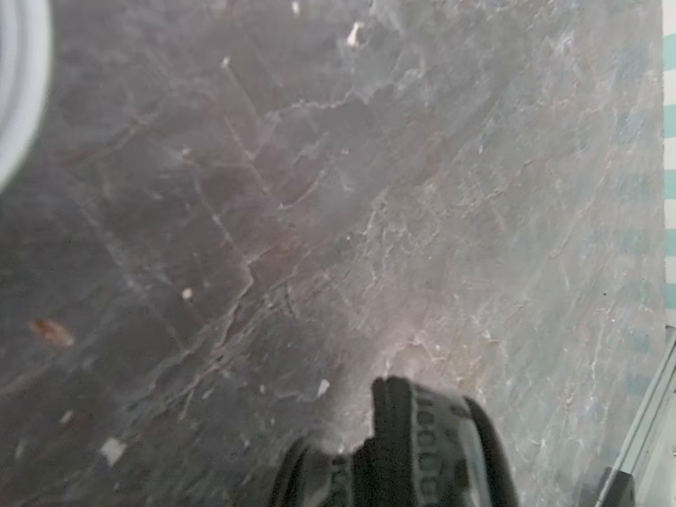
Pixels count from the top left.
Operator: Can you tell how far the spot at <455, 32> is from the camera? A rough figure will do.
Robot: I'd estimate 16 cm.
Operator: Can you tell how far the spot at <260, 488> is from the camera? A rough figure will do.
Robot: I'd estimate 11 cm.
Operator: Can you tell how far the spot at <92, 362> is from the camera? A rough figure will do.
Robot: I'd estimate 8 cm.
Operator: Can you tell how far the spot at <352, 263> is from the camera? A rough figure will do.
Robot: I'd estimate 13 cm.
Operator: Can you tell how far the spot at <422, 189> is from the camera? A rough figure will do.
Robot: I'd estimate 15 cm.
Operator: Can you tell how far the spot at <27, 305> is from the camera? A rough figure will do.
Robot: I'd estimate 8 cm.
